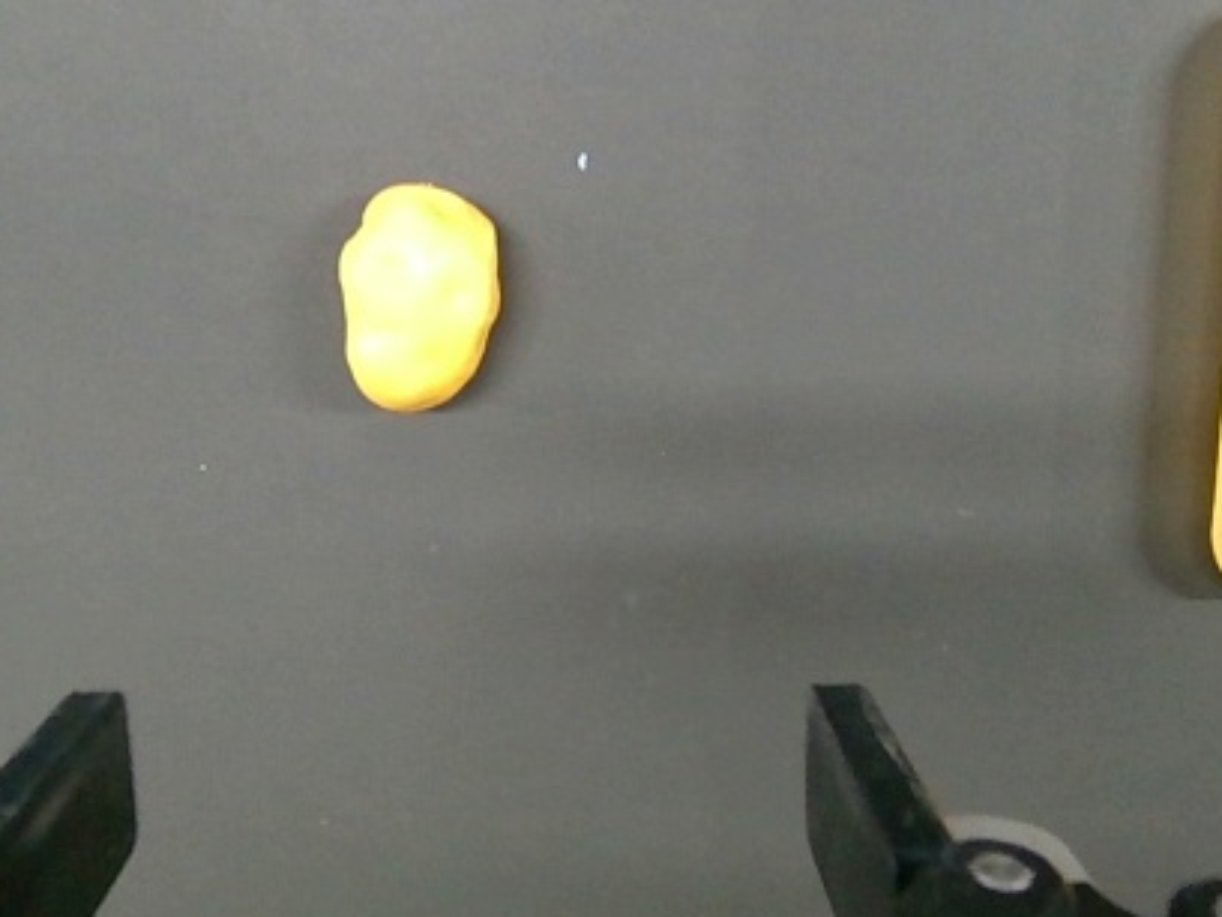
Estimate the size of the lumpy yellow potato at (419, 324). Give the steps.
Real size ≈ 9.2 cm
Endpoints: (419, 184), (419, 409)
Size in the image = 409 − 184 = 225 px
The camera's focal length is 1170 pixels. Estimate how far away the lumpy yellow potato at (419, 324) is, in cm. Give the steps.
Depth = focal length × real size / size in the image = 1170 × 9.2 / 225 = 47.8 cm
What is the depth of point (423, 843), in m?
0.560
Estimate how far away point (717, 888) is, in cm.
56.4
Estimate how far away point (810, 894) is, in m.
0.564
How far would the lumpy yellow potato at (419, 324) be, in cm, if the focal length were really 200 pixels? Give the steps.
Depth = focal length × real size / size in the image = 200 × 9.2 / 225 = 8.2 cm
